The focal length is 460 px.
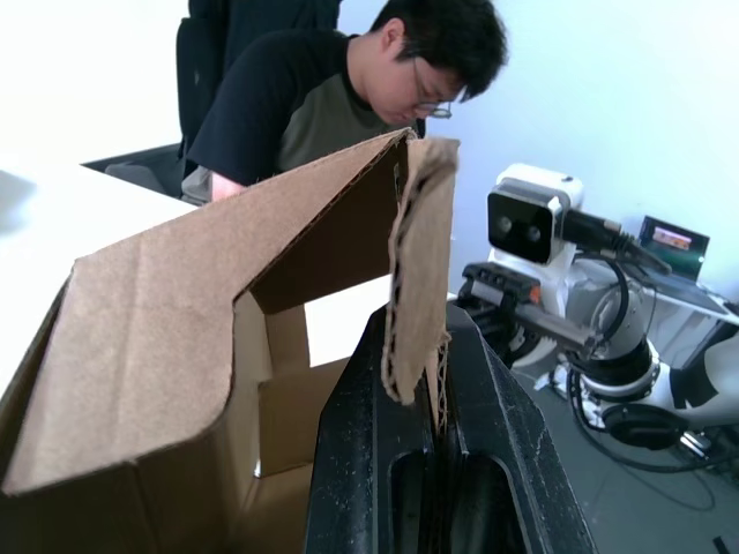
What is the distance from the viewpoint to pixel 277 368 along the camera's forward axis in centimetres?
15.9

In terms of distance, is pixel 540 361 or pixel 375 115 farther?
pixel 375 115

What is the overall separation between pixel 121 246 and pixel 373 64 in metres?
0.837

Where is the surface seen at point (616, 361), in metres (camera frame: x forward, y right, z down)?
(0.353, 0.193, 0.069)

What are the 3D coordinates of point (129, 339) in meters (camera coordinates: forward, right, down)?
(0.067, -0.035, 0.010)

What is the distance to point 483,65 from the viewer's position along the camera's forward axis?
2.520 feet

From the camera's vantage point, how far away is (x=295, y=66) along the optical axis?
0.841 metres

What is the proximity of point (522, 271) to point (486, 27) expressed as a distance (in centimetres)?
66.1

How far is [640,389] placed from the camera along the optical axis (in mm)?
369

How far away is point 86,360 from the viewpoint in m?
0.066

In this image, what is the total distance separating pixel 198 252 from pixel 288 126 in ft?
2.755

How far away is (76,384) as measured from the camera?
64 mm

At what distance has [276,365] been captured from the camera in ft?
0.526

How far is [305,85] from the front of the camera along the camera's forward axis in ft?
2.782

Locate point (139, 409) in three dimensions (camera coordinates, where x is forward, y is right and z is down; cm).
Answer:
(6.0, -3.1, 1.8)

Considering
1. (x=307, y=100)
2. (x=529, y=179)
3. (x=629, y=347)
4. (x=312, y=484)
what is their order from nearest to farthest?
(x=312, y=484) → (x=529, y=179) → (x=629, y=347) → (x=307, y=100)

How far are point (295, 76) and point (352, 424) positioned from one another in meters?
0.880

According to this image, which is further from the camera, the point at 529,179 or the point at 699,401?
the point at 699,401

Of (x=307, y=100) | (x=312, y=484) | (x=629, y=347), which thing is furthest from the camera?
(x=307, y=100)

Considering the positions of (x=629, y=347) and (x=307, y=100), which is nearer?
(x=629, y=347)

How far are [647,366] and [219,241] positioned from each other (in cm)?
38.8

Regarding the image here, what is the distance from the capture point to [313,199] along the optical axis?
0.230 feet
